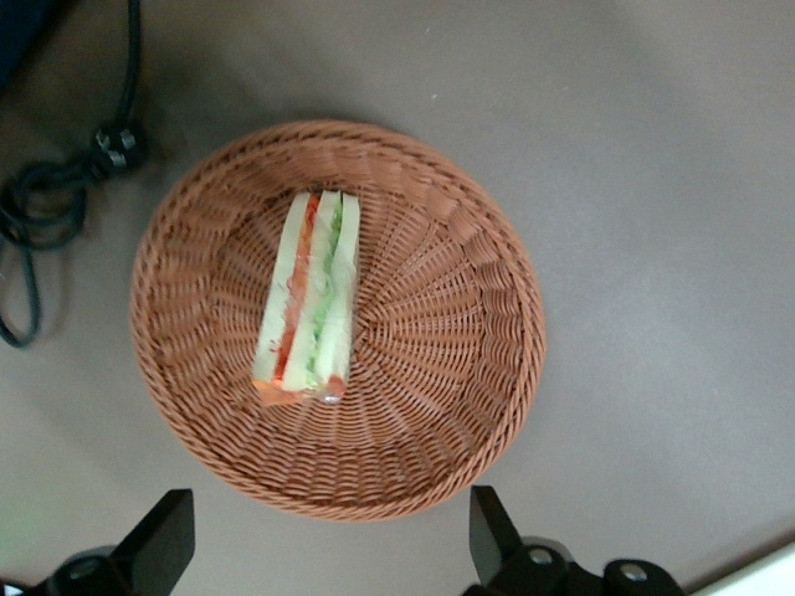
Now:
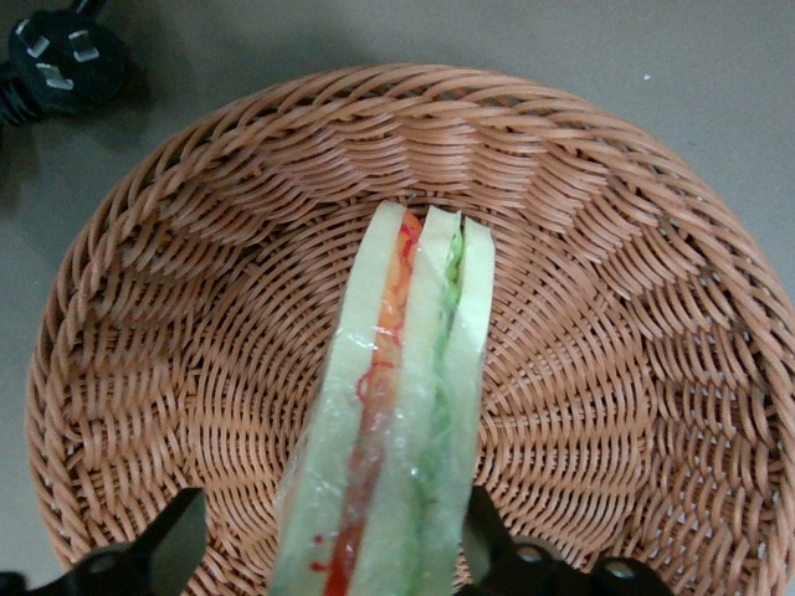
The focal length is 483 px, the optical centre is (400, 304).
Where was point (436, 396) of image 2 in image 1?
[325, 284]
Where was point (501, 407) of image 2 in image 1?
[386, 298]
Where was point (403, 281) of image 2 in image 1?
[308, 232]
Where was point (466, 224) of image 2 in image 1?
[343, 197]
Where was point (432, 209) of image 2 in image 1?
[325, 192]
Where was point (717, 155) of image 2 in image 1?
[485, 134]
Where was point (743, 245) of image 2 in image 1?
[470, 185]
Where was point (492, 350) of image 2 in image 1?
[375, 266]
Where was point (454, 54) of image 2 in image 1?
[326, 102]
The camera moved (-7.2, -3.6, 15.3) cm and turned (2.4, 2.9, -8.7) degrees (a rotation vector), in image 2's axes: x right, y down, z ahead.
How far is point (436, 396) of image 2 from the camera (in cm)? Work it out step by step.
Same point in image 1: (325, 284)
Lens distortion: small
Corrected for the turn = (325, 284) rotated by (-2.4, -2.9, 8.7) degrees = (302, 291)
Disparity in x = 302 - 436 = -134 px
Pixels from centre = 302 - 400 = -98 px
Depth = (focal length * move right - pixels from centre * move ahead) / disparity = (483 * (-7.2) - (-98) * 15.3) / (-134) = (-3477.6 - (-1499.4)) / (-134) = -1978.2 / (-134) = 14.8 cm
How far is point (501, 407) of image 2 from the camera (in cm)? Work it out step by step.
Same point in image 1: (386, 298)
Lens distortion: small
Corrected for the turn = (386, 298) rotated by (-2.4, -2.9, 8.7) degrees = (361, 314)
Disparity in x = 361 - 501 = -140 px
Pixels from centre = 361 - 400 = -39 px
Depth = (focal length * move right - pixels from centre * move ahead) / disparity = (483 * (-7.2) - (-39) * 15.3) / (-140) = (-3477.6 - (-596.7)) / (-140) = -2880.9 / (-140) = 20.6 cm
